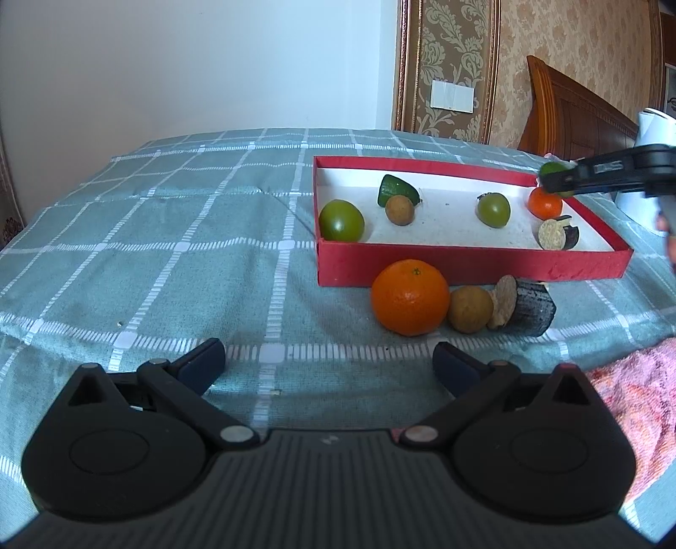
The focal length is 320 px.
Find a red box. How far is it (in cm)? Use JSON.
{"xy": [470, 252], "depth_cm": 19.1}
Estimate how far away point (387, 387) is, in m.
0.14
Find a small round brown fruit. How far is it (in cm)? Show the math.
Location: (397, 208)
Edges: (399, 195), (399, 225)
Apparent span = 225 - 195 = 30 px
Physical span ≈ 2.6 cm
Depth = focal length × physical span / apparent span = 320 × 2.6 / 30 = 27.7 cm
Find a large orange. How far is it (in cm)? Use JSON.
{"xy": [409, 294], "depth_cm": 15.6}
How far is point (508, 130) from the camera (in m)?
1.02
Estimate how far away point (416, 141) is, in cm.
59.2
